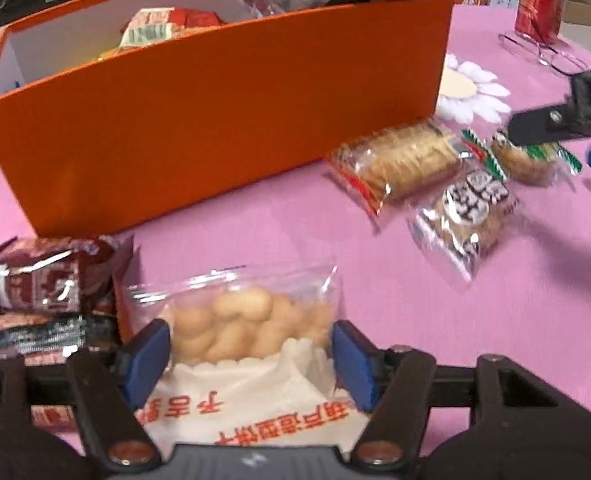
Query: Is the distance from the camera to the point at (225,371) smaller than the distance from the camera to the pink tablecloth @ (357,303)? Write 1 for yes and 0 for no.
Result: 1
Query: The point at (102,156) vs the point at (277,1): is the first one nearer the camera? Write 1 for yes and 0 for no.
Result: 1
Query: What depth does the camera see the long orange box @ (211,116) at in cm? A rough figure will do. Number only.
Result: 21
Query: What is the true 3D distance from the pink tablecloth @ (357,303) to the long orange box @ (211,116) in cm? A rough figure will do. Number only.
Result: 12
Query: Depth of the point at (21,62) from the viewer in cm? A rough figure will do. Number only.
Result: 26
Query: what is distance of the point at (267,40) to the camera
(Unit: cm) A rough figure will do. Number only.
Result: 19
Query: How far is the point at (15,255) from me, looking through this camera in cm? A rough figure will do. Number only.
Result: 17
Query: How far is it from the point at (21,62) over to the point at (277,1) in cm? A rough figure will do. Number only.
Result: 21
